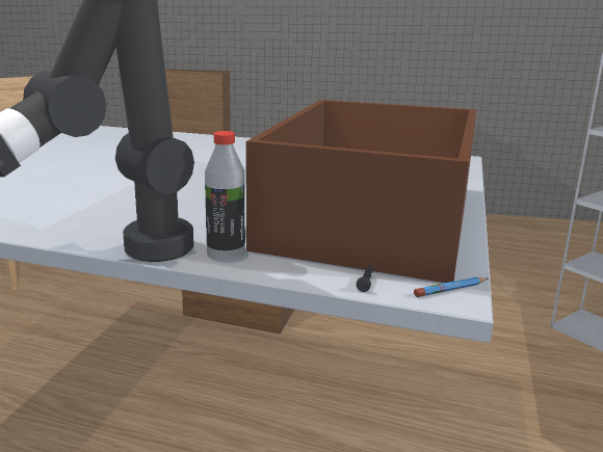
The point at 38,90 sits 0.724m from the camera.
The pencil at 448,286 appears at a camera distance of 0.775m.
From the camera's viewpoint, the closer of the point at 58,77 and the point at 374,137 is the point at 58,77.
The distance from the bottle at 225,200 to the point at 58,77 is 0.273m.
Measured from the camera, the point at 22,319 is 2.215m away.
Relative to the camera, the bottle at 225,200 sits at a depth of 0.811m.
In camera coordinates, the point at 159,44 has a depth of 0.749m.
